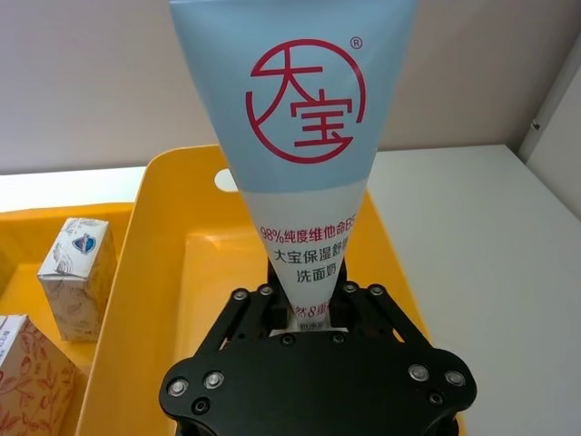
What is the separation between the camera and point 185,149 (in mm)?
355

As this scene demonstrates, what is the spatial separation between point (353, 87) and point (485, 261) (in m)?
0.384

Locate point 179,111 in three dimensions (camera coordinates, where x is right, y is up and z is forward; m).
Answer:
(-0.143, 0.134, 0.451)

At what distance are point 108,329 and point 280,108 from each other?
199 millimetres

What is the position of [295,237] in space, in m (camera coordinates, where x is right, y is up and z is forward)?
(0.001, -0.007, 0.128)

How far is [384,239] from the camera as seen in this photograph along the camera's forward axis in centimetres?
28.6

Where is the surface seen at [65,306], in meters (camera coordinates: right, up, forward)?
(-0.183, -0.073, 0.286)

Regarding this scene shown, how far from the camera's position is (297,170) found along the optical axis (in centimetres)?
11.6

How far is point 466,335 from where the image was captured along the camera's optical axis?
35.0 cm

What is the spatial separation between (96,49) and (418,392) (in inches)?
17.79

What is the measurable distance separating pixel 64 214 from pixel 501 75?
512 mm

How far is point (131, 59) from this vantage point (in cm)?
40.1

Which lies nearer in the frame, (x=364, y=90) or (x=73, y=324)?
(x=364, y=90)

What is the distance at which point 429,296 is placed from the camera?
38.2 cm

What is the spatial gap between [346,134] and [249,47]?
39mm

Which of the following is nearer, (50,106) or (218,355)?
(218,355)

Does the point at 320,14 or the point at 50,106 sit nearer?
the point at 320,14

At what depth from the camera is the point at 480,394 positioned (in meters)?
0.310

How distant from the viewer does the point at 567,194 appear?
1.554 feet

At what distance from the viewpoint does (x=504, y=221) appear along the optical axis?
46.5 cm

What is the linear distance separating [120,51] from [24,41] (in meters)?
0.096

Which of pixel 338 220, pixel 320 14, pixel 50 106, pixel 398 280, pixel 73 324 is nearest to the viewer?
pixel 320 14

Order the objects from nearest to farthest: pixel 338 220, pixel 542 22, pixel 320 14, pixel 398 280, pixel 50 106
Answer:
pixel 320 14
pixel 338 220
pixel 398 280
pixel 542 22
pixel 50 106
